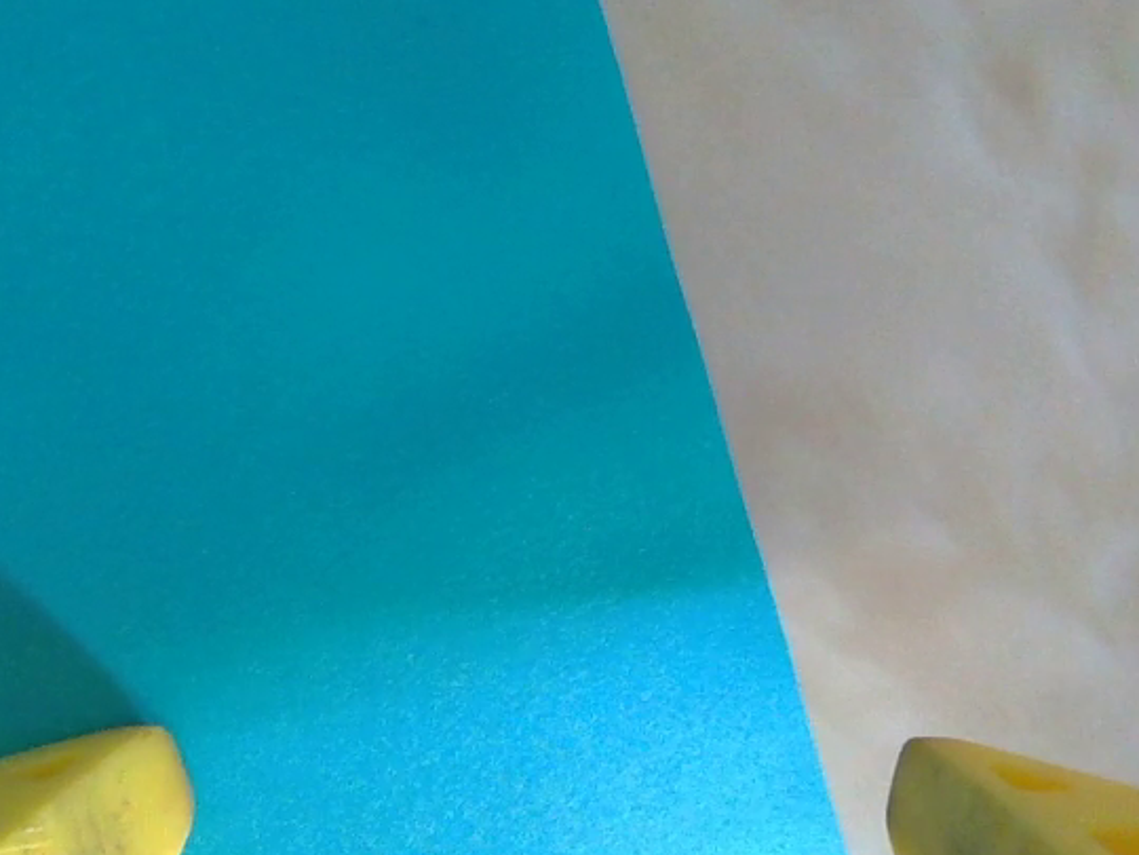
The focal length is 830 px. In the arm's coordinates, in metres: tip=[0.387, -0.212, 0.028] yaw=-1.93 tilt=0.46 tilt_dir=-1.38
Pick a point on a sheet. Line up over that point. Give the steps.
Sheet: pixel (287, 423)
Where the gripper would land: (497, 726)
Offset right in the picture ~ -0.023 m
Offset up in the picture ~ 0.039 m
Picture right, in the arm's axes = (cos(yaw), sin(yaw)) = (cos(-1.93), sin(-1.93)) = (-0.352, -0.936)
Picture up, in the arm's axes = (-sin(yaw), cos(yaw)) = (0.936, -0.352)
Move = offset right * picture right + offset up * picture up = -0.023 * (-0.352, -0.936) + 0.039 * (0.936, -0.352) = (0.045, 0.008) m
Goal = tip + move = (0.387, -0.212) + (0.045, 0.008) = (0.432, -0.204) m
Length of the move = sqrt(0.045**2 + 0.008**2) = 0.046 m
Lined up already (within 0.02 m)? 0.046 >= 0.02, so no
